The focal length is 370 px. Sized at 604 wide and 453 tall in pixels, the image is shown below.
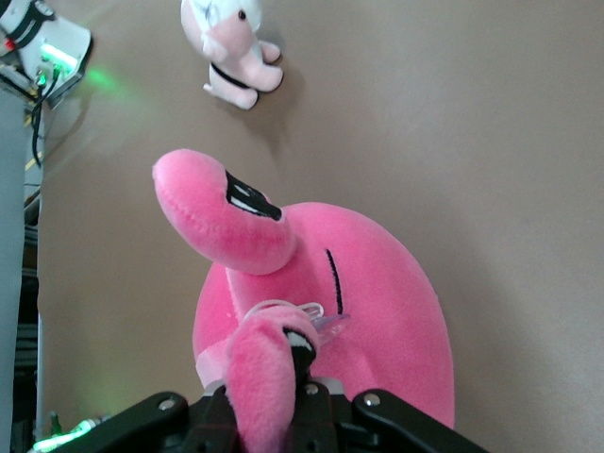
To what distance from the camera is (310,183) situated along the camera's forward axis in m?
0.508

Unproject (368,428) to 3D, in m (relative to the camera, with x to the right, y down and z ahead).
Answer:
(0.018, 0.058, 0.104)

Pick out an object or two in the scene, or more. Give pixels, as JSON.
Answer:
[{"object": "pink toy", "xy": [330, 312]}]

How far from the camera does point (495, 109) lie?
1.330 ft

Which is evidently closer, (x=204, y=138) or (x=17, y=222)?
(x=204, y=138)

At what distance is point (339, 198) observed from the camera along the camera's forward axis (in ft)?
1.567

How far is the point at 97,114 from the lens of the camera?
87.8 cm

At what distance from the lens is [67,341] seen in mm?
704

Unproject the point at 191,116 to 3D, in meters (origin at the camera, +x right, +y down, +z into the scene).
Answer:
(-0.213, -0.210, 0.685)

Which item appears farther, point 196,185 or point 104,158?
point 104,158

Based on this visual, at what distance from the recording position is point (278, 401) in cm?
10.5

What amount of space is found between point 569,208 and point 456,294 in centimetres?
13.5

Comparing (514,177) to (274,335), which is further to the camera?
(514,177)

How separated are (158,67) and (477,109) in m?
0.674

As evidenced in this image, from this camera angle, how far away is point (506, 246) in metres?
0.366

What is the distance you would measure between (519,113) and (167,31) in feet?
2.462

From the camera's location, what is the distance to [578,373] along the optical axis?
313 millimetres

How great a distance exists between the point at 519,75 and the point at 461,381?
0.335 meters
